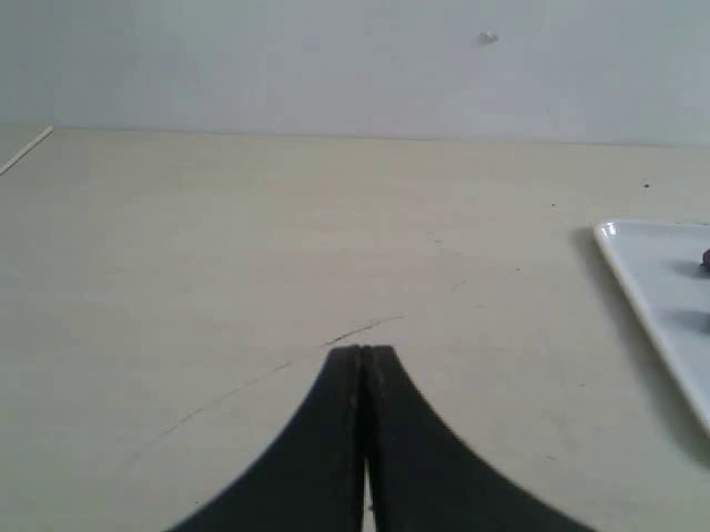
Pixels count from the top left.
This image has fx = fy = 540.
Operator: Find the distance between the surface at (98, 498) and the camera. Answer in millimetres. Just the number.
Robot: 283
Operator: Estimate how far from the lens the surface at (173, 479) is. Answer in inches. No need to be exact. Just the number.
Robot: 12
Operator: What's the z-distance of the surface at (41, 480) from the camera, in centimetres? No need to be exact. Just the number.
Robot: 29
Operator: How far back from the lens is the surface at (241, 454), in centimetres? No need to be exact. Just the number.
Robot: 31
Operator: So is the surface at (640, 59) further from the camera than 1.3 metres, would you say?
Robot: No
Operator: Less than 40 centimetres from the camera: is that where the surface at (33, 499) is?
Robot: Yes
